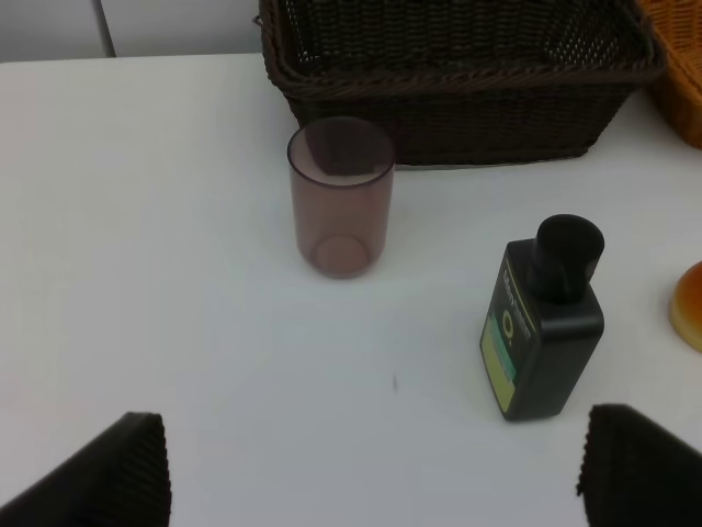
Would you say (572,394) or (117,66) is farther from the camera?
(117,66)

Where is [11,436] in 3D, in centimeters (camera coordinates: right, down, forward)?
(-20.0, 9.8, 39.0)

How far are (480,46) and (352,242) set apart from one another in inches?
11.41

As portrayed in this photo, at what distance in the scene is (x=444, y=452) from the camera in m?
0.393

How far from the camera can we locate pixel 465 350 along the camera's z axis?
1.441 feet

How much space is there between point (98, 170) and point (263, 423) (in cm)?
26.3

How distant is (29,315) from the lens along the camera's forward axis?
444 mm

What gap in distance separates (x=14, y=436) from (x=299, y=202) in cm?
21.6

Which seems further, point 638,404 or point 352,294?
point 352,294

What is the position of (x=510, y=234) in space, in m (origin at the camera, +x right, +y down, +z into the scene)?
(0.117, -0.025, 0.508)

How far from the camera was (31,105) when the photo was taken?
581mm

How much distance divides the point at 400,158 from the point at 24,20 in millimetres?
379

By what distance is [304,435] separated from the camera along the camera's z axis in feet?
1.302

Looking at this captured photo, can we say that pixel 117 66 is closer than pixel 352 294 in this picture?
No

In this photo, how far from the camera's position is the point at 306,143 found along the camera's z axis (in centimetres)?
42.4

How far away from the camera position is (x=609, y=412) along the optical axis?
0.113 meters

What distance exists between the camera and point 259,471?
0.382 m

